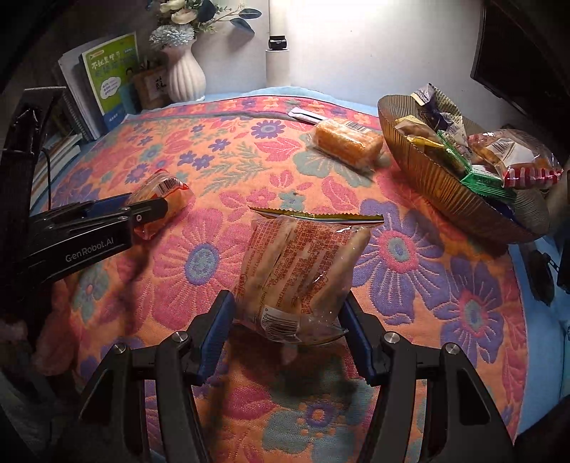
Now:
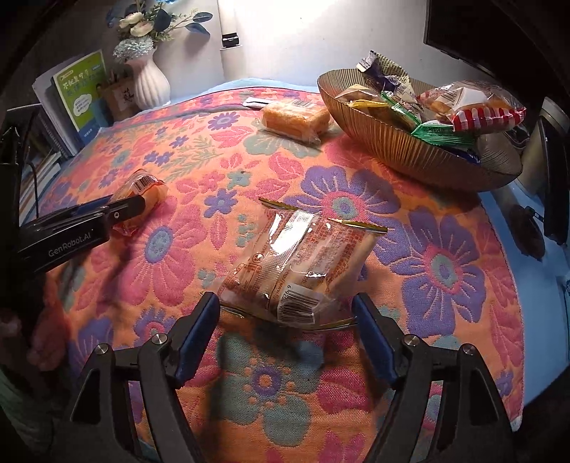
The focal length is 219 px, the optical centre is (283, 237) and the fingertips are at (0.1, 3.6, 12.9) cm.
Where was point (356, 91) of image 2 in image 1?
[414, 125]
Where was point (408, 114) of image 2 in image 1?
[461, 159]
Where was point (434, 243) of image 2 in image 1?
[468, 289]
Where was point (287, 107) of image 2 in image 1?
[341, 128]
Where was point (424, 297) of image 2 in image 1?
[456, 340]
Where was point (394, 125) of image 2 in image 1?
[446, 168]
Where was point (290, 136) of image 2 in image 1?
[342, 160]
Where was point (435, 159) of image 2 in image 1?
[478, 207]
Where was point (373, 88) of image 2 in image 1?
[427, 124]
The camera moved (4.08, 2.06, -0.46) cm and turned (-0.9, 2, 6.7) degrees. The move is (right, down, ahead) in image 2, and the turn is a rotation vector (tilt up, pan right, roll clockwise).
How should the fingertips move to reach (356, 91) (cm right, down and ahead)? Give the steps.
Same point in image 1: (414, 125)
Lens distortion: too large to triangulate
Depth: about 19.4 cm
Right of the camera: about 8.2 cm
Down from the camera: about -16.3 cm
From the fingertips = (right, down, depth) - fingertips = (8.2, -16.3, 19.4) - (0.1, 3.6, 12.9) = (8.1, -19.9, 6.5) cm
Between the fingers? no
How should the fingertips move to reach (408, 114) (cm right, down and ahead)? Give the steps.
Same point in image 1: (461, 159)
Lens distortion: too large to triangulate
Depth: about 16.7 cm
Right of the camera: about 12.6 cm
Down from the camera: about -12.4 cm
From the fingertips = (right, down, depth) - fingertips = (12.6, -12.4, 16.7) - (0.1, 3.6, 12.9) = (12.5, -16.0, 3.8) cm
Between the fingers? no
